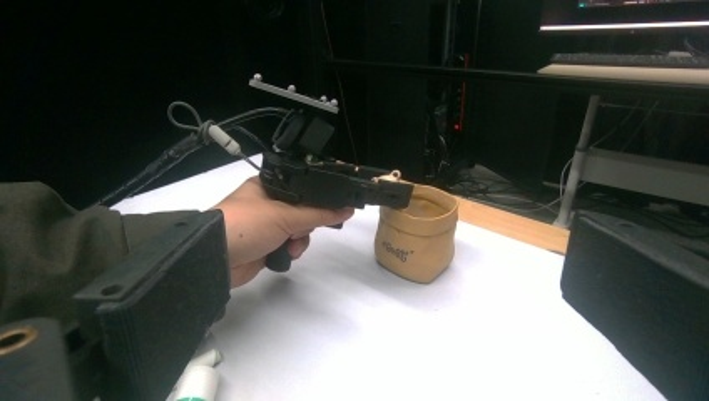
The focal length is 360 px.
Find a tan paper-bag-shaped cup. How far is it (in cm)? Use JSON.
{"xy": [415, 239], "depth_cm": 34.5}
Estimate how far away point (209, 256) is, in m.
0.082
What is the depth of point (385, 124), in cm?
159.4
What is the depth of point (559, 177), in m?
1.790
